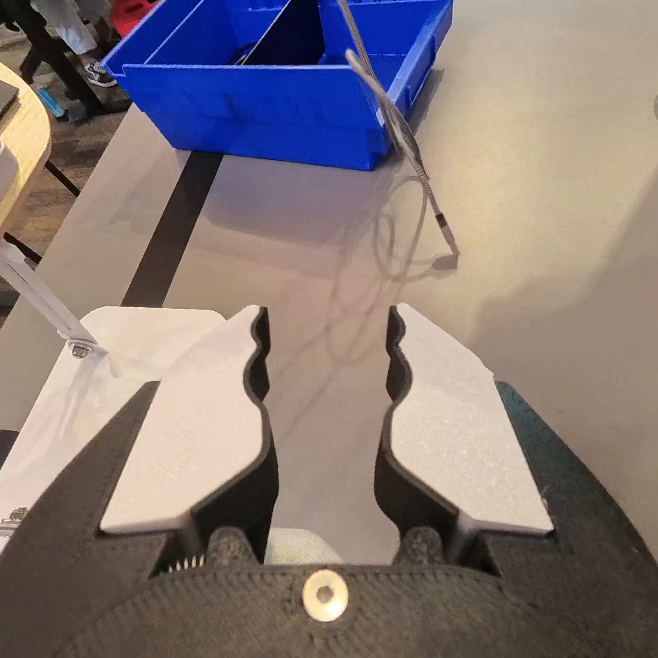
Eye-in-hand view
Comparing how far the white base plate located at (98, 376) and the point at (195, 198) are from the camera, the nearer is the white base plate located at (98, 376).
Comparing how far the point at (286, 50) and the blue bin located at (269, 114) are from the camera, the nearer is the blue bin located at (269, 114).
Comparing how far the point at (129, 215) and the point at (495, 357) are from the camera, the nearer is the point at (495, 357).
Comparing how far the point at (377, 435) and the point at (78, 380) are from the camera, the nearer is the point at (377, 435).
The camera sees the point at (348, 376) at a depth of 271mm.
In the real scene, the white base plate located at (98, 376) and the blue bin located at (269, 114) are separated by 277mm, point to point.
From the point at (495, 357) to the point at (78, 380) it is 336mm.
